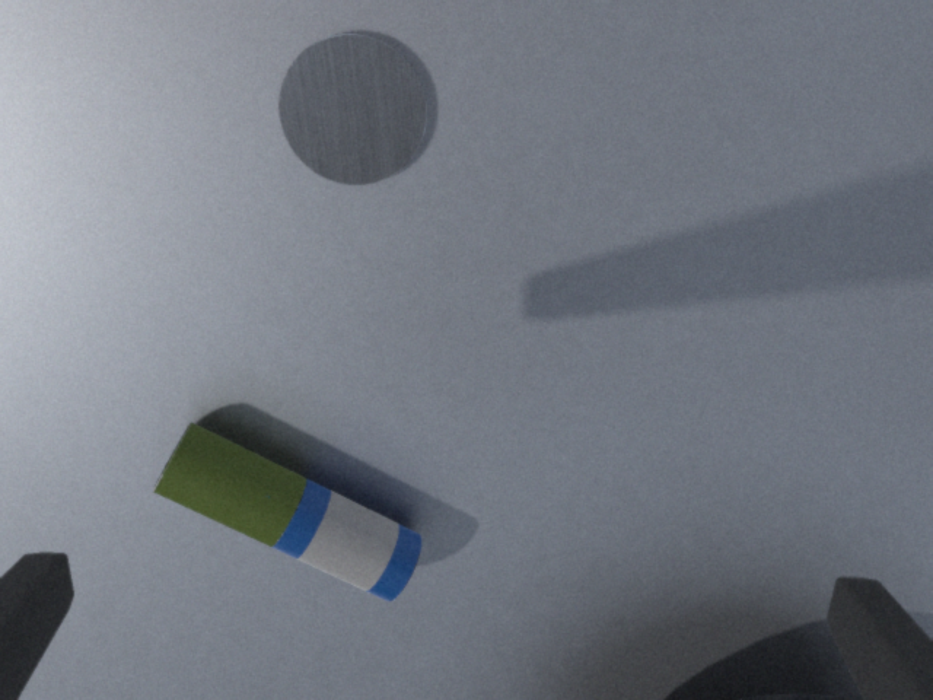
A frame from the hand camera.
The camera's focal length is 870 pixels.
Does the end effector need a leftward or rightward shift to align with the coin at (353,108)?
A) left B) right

A

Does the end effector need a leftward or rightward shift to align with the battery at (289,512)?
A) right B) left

B

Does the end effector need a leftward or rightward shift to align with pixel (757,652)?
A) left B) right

B

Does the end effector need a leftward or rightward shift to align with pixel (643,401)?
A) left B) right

B

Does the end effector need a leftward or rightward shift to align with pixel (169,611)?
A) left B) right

A

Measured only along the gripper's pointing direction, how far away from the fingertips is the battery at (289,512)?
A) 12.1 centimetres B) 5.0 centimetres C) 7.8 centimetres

B

